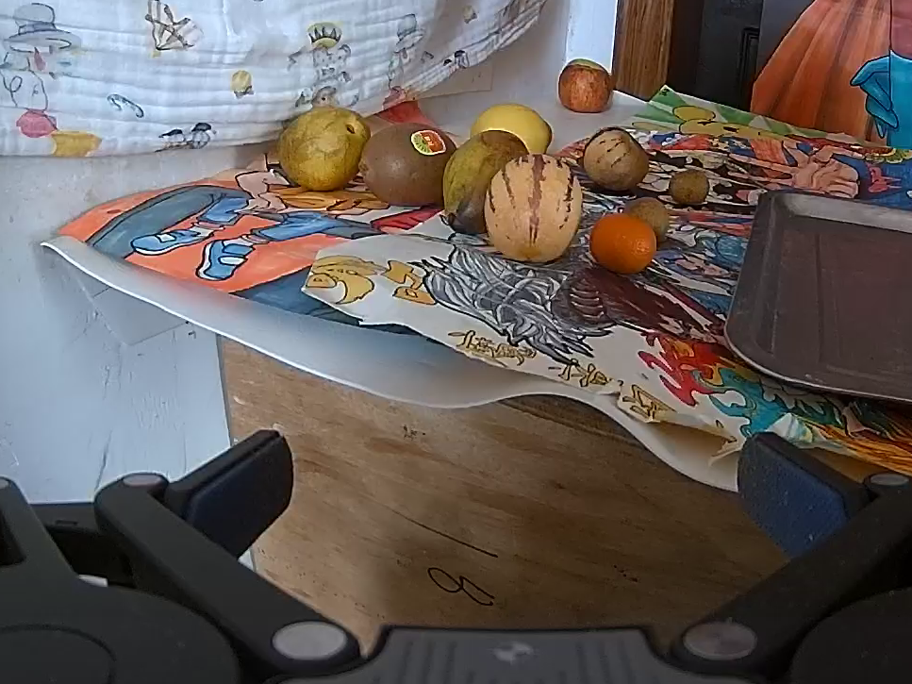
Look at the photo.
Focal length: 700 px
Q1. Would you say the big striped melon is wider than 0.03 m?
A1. Yes

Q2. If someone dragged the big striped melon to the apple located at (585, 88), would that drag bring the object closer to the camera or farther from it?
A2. Farther

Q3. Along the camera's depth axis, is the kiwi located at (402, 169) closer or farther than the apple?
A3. Closer

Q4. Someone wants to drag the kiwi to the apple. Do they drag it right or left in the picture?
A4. Right

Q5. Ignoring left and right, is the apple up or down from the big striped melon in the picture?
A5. Up

